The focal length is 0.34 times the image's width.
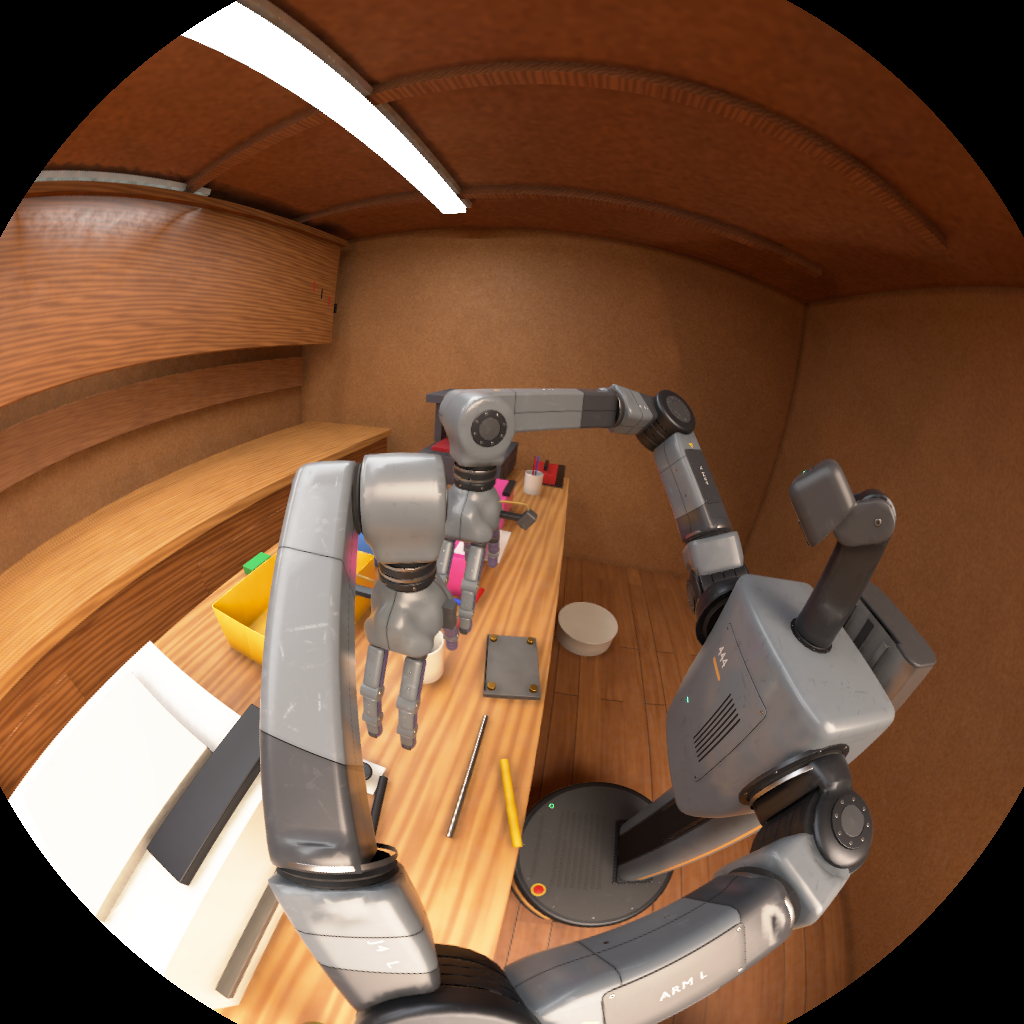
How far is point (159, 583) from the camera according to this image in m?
0.822

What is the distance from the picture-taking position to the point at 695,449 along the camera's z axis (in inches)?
23.95

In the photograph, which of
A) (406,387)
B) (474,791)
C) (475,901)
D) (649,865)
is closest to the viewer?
(475,901)

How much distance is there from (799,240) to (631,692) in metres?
2.681

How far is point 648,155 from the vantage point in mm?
823

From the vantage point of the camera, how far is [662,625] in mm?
2260

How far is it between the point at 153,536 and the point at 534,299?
263.2cm

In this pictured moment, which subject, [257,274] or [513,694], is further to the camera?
[257,274]

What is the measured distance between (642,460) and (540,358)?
108.7 centimetres

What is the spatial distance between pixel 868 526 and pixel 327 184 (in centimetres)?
248.1

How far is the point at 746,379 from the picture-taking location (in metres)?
2.120

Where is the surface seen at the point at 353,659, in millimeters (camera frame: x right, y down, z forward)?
(-114, 106, 220)

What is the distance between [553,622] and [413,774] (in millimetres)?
532

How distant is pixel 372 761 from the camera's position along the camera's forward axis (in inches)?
18.74

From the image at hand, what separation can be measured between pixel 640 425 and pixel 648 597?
7.439 feet

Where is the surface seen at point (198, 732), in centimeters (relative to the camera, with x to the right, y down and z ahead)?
(-40.0, 28.2, 25.3)

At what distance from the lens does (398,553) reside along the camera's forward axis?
0.294 metres

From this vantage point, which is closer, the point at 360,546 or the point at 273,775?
the point at 273,775

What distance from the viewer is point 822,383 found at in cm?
167.4

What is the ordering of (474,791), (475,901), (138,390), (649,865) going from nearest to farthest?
(475,901), (474,791), (649,865), (138,390)

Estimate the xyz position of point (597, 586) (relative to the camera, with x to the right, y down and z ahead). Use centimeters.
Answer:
(66.7, 58.2, 263.8)

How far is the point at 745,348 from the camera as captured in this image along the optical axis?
202.7 cm

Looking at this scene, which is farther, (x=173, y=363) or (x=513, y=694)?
(x=173, y=363)
